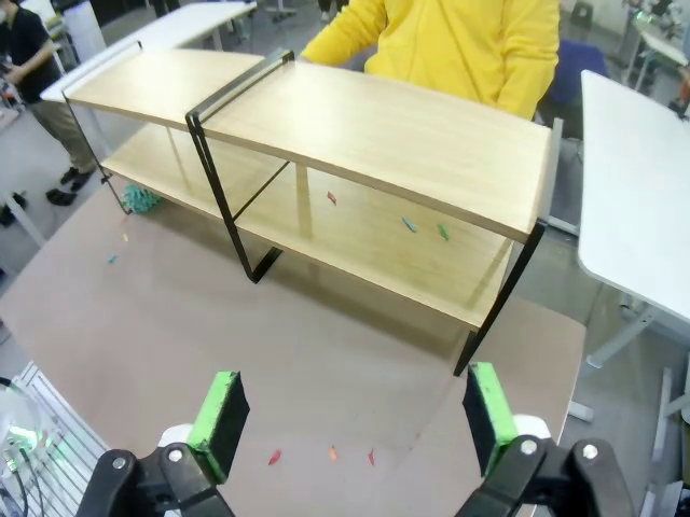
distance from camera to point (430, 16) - 62.1 cm.
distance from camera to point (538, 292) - 135.2 cm.
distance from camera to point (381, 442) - 53.6 cm.
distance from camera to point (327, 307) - 67.4 cm.
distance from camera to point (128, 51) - 64.2 cm.
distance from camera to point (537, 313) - 64.7 cm.
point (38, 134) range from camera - 257.9 cm.
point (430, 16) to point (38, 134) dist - 360.0 cm.
